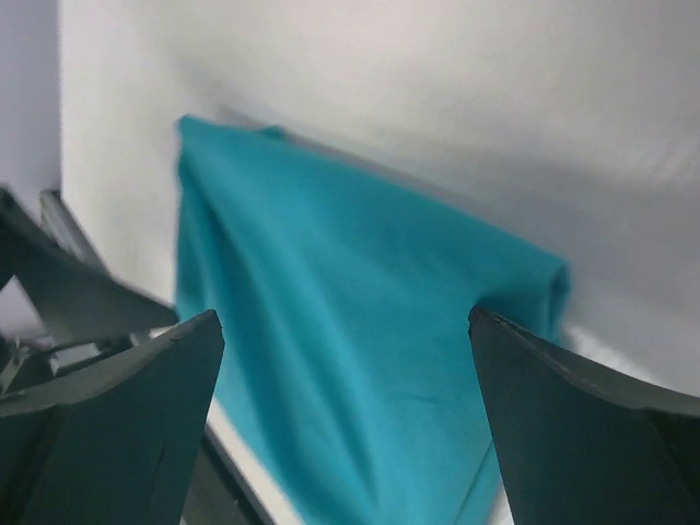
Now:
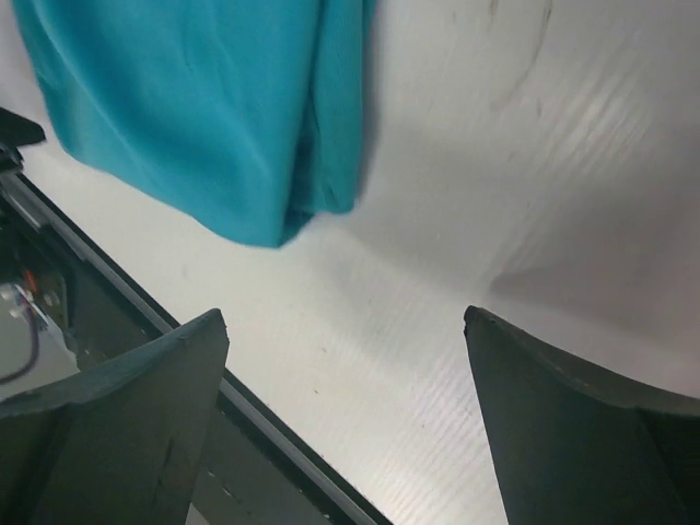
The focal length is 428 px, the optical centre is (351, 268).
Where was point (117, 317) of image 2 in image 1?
[212, 478]
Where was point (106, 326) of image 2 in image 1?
[199, 476]
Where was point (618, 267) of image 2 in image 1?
out of view
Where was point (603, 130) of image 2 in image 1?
out of view
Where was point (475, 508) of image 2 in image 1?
out of view
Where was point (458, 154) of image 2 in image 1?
out of view
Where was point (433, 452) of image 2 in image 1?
out of view
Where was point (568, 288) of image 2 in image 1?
out of view
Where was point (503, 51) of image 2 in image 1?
out of view
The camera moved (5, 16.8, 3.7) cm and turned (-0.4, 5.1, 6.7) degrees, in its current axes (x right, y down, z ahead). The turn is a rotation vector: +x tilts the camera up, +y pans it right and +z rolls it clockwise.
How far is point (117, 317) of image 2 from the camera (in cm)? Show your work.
Match in image 1: (212, 478)
Lens distortion: small
Corrected for the turn = (212, 478) rotated by (0.4, -5.1, -6.7) degrees = (196, 498)
Shift in y = 498 - 317 = 181 px
Pixels from centre = 498 - 268 = 230 px
Depth = (focal length * move down - pixels from centre * move ahead) / shift = (428 * 16.8 - 230 * 3.7) / 181 = (7190.4 - 851) / 181 = 6339.4 / 181 = 35.0 cm
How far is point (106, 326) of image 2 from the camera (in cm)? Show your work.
Match in image 1: (199, 476)
Lens distortion: small
Corrected for the turn = (199, 476) rotated by (0.4, -5.1, -6.7) degrees = (182, 498)
Shift in y = 498 - 326 = 172 px
Pixels from centre = 498 - 268 = 230 px
Depth = (focal length * move down - pixels from centre * move ahead) / shift = (428 * 16.8 - 230 * 3.7) / 172 = (7190.4 - 851) / 172 = 6339.4 / 172 = 36.9 cm
